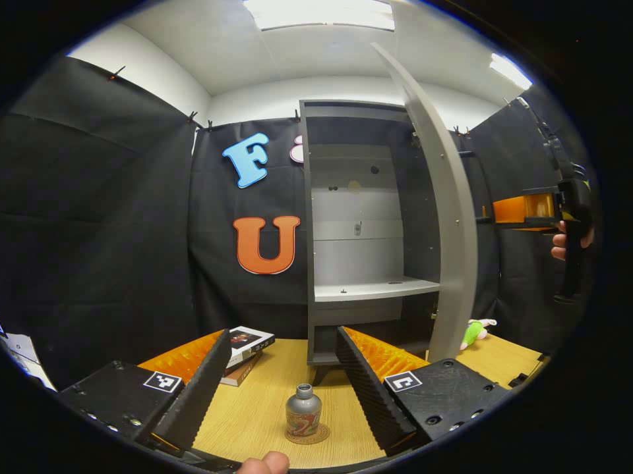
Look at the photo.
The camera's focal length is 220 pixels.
how far is point x=231, y=373 from point x=323, y=306 in real life
~40.2 cm

Judging by depth only, is point x=243, y=193 nearer to the viewer than point x=119, y=322? Return a boolean.
False

What's the 3D distance point x=119, y=174 to point x=177, y=320?
~76.3 cm

Give me the depth of point x=231, y=373.
~45.2 cm

What is the Euclidean distance between point x=119, y=322 and point x=348, y=243?
~93.7 cm

How far into the scene is point x=119, y=174, counting from the camera?
~49.8 cm

